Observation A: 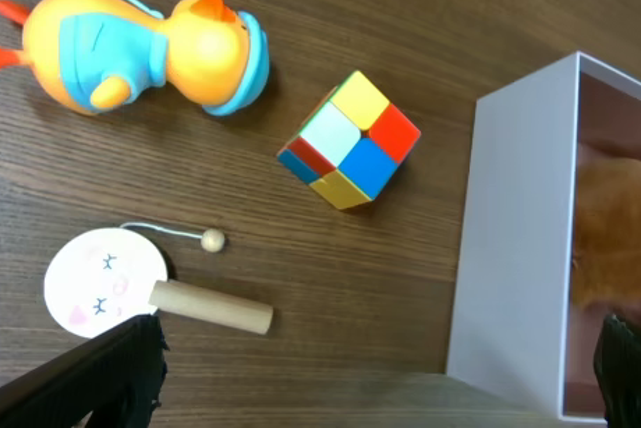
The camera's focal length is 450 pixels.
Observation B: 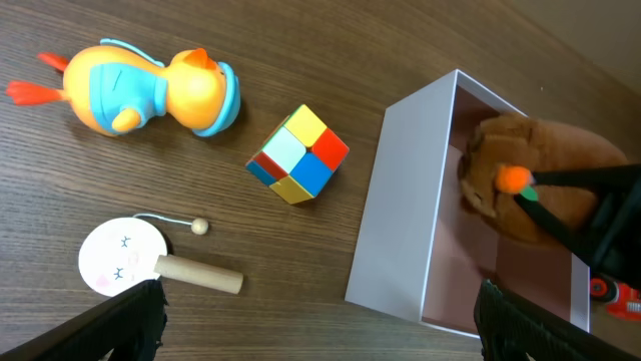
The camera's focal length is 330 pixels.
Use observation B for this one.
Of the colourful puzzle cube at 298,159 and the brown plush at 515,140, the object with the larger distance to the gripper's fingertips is the brown plush.
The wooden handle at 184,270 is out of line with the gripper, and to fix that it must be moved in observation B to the right.
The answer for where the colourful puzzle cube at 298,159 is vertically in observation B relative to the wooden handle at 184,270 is up.
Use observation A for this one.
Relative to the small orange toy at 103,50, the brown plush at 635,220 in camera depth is farther.
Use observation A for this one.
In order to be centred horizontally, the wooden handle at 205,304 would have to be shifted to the right.
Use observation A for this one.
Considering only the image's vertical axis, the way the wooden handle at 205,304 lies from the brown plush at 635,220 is down.
